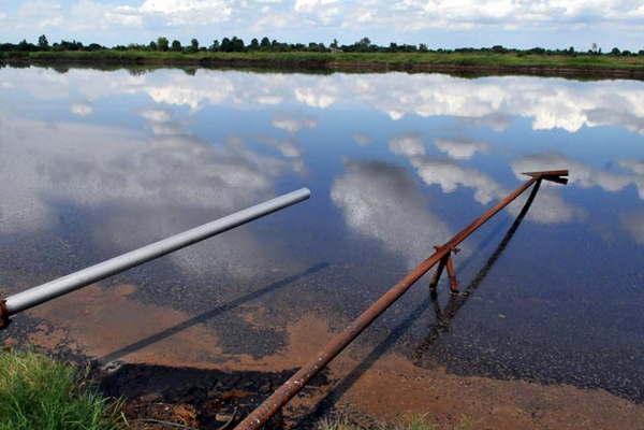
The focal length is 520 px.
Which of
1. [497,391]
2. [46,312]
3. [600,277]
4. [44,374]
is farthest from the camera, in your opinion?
[600,277]

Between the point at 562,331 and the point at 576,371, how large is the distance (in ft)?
2.77

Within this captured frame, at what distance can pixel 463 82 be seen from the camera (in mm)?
46781

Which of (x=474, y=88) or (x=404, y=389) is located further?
(x=474, y=88)

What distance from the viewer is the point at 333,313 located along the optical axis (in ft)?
20.9

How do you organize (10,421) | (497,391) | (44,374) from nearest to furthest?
(10,421)
(44,374)
(497,391)

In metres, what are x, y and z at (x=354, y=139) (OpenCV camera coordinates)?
(1.17, -2.70, 18.44)

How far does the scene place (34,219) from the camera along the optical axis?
9.36 m

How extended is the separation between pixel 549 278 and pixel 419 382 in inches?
137

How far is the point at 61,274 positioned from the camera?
23.5 feet

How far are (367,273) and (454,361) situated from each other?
2279 mm

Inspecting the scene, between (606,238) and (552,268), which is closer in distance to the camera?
(552,268)

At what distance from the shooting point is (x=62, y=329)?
5809 millimetres

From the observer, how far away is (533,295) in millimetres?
7051

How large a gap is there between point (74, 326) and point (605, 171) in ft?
47.1

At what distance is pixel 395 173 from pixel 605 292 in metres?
7.01

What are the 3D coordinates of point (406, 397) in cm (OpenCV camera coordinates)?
(79, 171, 486)

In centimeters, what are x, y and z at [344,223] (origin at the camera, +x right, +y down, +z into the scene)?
(41, 15, 963)

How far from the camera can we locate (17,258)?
7.61m

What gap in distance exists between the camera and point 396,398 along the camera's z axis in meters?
4.83

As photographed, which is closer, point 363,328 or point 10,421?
point 10,421

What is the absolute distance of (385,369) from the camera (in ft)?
17.4

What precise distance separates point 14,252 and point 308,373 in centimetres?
601
